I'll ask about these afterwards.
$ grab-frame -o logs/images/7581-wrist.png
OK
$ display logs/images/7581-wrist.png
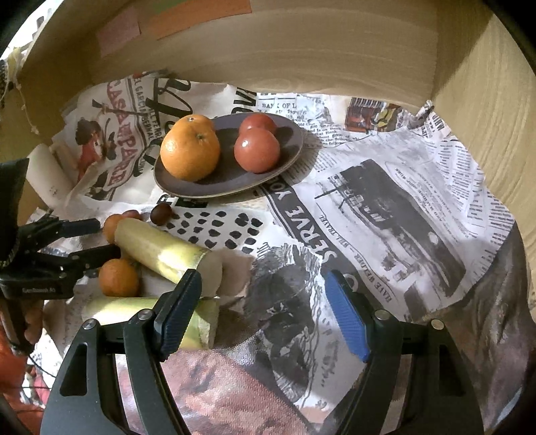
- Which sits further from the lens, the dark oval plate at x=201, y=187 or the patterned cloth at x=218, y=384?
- It would be the dark oval plate.
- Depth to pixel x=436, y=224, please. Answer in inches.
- 6.1 in from the camera.
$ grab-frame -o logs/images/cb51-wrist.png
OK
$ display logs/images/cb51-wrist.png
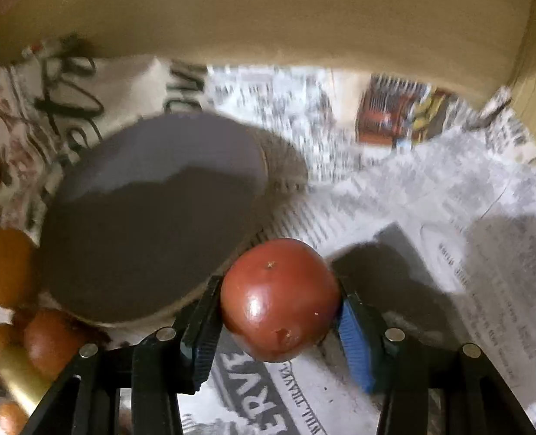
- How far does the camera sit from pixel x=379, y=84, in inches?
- It's about 8.9 in away.
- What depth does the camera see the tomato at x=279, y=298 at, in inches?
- 3.4 in or so.
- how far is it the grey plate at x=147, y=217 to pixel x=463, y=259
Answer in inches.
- I'd say 8.8 in.
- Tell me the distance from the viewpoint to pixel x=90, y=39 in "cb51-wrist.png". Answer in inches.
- It's about 8.9 in away.
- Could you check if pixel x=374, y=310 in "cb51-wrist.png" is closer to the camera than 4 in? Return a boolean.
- true
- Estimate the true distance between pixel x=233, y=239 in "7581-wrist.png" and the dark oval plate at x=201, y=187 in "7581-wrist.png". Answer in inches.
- Roughly 3.0 in.
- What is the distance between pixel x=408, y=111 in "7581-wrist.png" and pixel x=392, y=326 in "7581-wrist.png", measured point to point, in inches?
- 15.0 in
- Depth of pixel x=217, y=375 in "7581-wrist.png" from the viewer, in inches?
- It's 4.0 in away.
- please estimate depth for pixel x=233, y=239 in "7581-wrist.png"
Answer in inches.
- Close to 6.9 in.
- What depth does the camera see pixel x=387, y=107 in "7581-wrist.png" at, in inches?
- Somewhere near 10.9 in.
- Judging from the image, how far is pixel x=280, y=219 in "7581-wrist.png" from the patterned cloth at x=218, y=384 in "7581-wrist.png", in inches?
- 5.6 in or so.
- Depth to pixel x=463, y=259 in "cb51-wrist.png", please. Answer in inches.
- Looks like 5.7 in.
